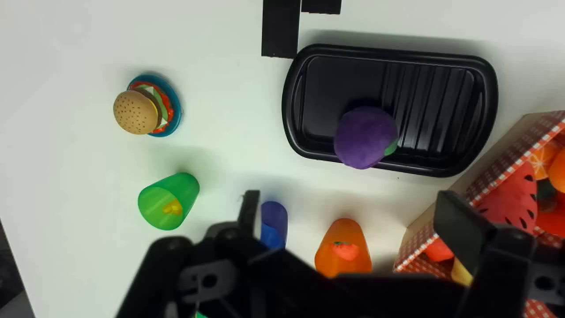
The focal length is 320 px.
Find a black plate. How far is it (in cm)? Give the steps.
Pixel: (434, 88)
Opposite edges: (282, 102), (494, 119)
Apparent size = √((494 - 282)² + (119 - 102)²) = 213 px
Physical size ≈ 25.8 cm
Depth = focal length · physical size / apparent size = 320 · 25.8 / 213 = 38.8 cm
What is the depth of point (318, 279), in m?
0.087
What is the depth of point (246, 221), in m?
0.127
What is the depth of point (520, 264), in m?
0.093
